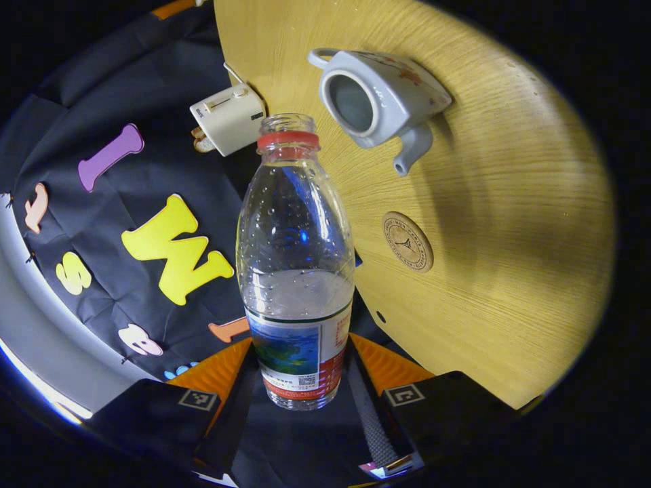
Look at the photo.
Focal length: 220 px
Which one is more distant from the lens: pixel [293, 261] or pixel [171, 239]? Answer: Pixel [171, 239]
Taking the open teapot at [374, 97] as the closer one, how much farther is pixel [154, 210]? Answer: 411 millimetres
Which sits further from the lens, pixel [454, 136] or pixel [136, 348]? Answer: Pixel [136, 348]
In three-dimensional space, how far apart are pixel [136, 348] and the open teapot at [374, 97]? Answer: 1212 millimetres
Tell me how far into the scene pixel [309, 267] sits, measured from the camera. Answer: 91 millimetres
Give me the depth of pixel [142, 180]. Answer: 459 millimetres
